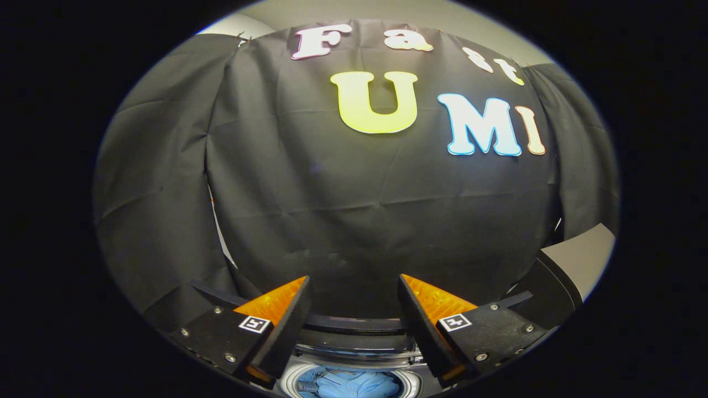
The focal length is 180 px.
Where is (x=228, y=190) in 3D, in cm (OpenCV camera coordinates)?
(-43.6, -6.1, 48.5)

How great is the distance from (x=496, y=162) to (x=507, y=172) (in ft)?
0.24

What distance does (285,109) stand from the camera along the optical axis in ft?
1.66

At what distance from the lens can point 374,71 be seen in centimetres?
51.2

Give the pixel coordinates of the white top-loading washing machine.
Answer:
(348, 381)

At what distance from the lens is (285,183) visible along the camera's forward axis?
0.56 metres

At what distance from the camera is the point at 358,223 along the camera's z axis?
24.71 inches

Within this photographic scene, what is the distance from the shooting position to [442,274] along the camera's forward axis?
0.70 m

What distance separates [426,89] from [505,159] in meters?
0.46

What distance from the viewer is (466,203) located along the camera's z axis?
0.62m

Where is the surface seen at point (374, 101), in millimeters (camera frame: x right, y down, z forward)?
(52, -432, 550)

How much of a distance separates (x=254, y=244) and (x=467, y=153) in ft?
2.86

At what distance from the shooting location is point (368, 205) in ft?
2.03

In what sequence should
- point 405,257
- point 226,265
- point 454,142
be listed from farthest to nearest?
point 405,257, point 454,142, point 226,265

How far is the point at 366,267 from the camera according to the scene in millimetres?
677

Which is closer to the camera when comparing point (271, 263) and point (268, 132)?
point (268, 132)

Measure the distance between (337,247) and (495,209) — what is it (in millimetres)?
668

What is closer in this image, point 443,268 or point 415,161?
point 415,161
